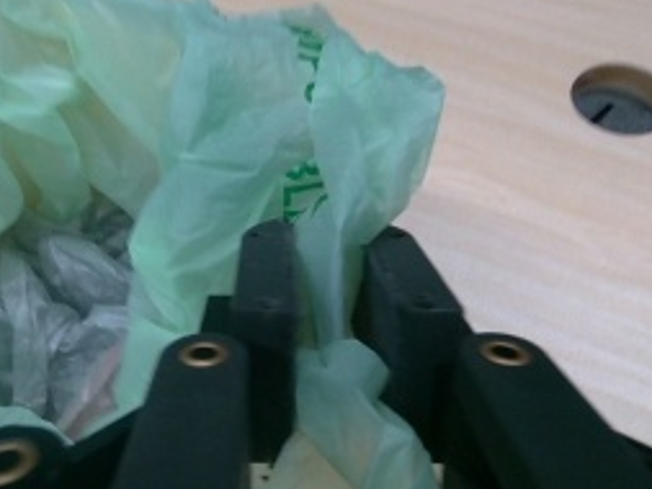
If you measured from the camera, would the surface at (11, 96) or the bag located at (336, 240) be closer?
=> bag located at (336, 240)
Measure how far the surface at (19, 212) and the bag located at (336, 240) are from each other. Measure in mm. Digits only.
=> 135
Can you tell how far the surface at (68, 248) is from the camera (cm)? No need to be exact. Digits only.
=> 19
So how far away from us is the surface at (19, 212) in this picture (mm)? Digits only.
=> 181
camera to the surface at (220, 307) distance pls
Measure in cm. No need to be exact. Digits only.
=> 9
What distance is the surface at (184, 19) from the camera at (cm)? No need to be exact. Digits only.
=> 14
